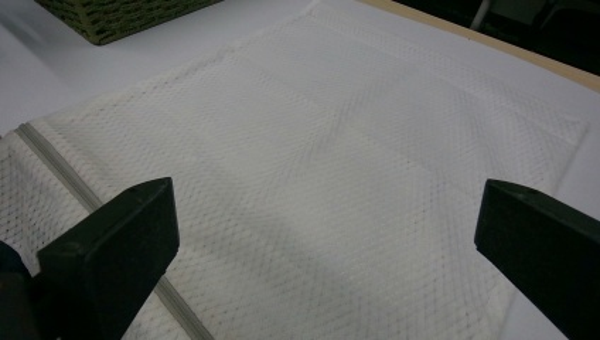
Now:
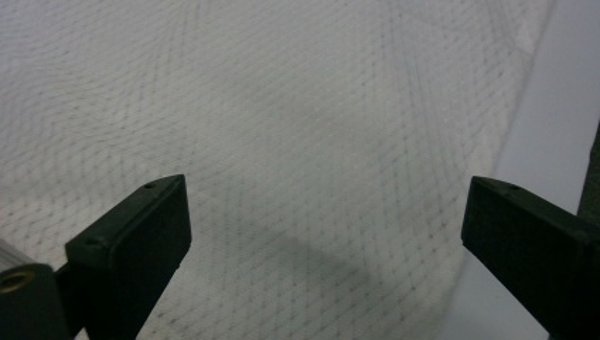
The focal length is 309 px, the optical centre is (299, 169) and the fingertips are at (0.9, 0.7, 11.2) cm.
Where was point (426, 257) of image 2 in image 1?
out of view
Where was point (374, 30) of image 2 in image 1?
[425, 189]
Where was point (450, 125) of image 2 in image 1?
[477, 265]
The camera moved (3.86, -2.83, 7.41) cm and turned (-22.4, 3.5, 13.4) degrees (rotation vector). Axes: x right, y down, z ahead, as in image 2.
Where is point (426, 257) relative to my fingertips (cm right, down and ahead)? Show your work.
In image 1: out of view, so can't triangulate
Estimated depth ~ 14.4 cm
Right of the camera = (x - centre x) * depth / focal length = (426 - 299) * 14.4 / 309 = 5.9 cm
Down from the camera = (y - centre y) * depth / focal length = (257 - 169) * 14.4 / 309 = 4.1 cm
Offset = (right, down, depth) - fingertips = (5.9, 4.1, 14.4) - (0.9, 0.7, 11.2) = (5.0, 3.4, 3.2) cm
If I closed now, would that point be between the fingertips? no
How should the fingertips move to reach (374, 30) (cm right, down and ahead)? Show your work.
In image 1: (425, 189)
Lens distortion: small
Corrected for the turn = (425, 189) rotated by (22.4, -3.5, -13.4) degrees = (398, 36)
Shift in x = 398 - 374 = 24 px
Pixels from centre = 398 - 299 = 99 px
Depth = (focal length * move right - pixels from centre * move ahead) / shift = (309 * 3.86 - 99 * 7.41) / 24 = (1192.74 - 733.59) / 24 = 459.15 / 24 = 19.1 cm
Right of the camera = (x - centre x) * depth / focal length = (374 - 299) * 19.1 / 309 = 4.6 cm
Down from the camera = (y - centre y) * depth / focal length = (30 - 169) * 19.1 / 309 = -8.6 cm
Offset = (right, down, depth) - fingertips = (4.6, -8.6, 19.1) - (0.9, 0.7, 11.2) = (3.7, -9.3, 7.9) cm
If I closed now, would that point be between the fingertips? no
